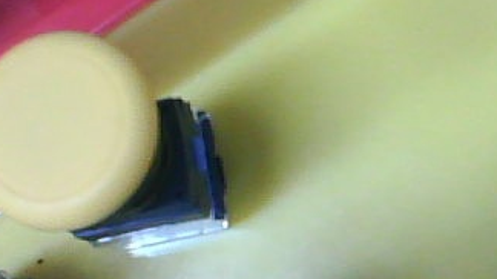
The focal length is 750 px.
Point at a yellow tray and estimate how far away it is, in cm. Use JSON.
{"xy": [450, 68], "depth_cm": 20.5}
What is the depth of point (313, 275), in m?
0.202
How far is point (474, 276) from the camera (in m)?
0.193
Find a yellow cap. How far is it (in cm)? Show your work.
Position in the image: (62, 123)
Endpoints: (6, 214), (116, 49)
Size in the image = √((116 - 6)² + (214 - 49)²) = 198 px
Real size ≈ 3.7 cm
Distance from the camera = focal length × real size / size in the image = 750 × 3.7 / 198 = 14.0 cm
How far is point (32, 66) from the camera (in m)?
0.144
